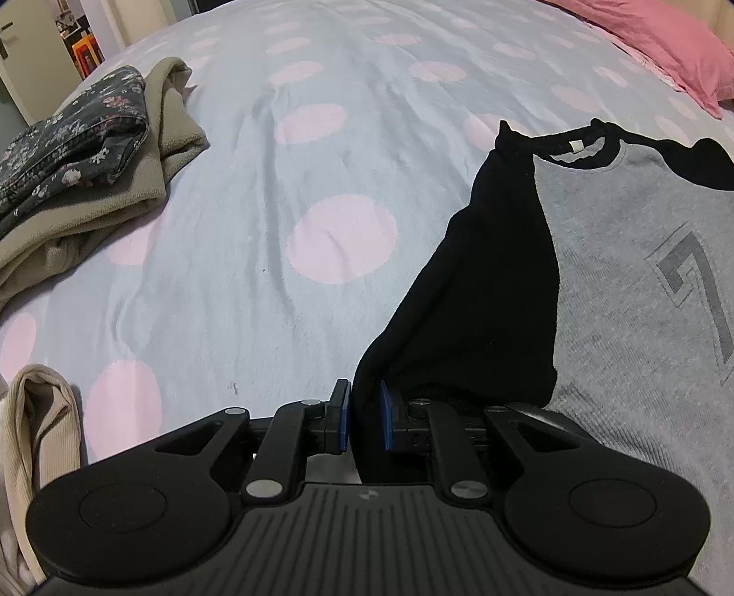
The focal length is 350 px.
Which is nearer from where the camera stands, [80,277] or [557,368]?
[557,368]

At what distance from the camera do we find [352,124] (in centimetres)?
28.4

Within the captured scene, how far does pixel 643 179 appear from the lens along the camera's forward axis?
24.5 centimetres

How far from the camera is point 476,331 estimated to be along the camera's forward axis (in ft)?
0.528

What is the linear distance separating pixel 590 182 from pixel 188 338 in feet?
1.048

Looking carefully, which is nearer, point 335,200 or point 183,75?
point 335,200

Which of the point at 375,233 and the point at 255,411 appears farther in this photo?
the point at 375,233

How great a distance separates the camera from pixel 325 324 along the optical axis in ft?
0.620

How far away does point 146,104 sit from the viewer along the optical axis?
24.7cm

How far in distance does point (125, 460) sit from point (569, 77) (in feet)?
1.872

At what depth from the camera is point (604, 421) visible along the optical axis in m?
0.138

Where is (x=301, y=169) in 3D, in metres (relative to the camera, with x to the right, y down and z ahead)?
(-0.051, -0.100, 0.254)

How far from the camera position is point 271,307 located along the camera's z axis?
0.641 ft

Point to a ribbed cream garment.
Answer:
(39, 436)

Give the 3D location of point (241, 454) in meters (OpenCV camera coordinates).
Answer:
(-0.033, 0.041, 0.080)

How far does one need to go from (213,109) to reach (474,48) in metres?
0.370

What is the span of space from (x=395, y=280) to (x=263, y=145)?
0.595ft

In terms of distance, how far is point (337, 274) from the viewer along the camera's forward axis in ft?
0.668
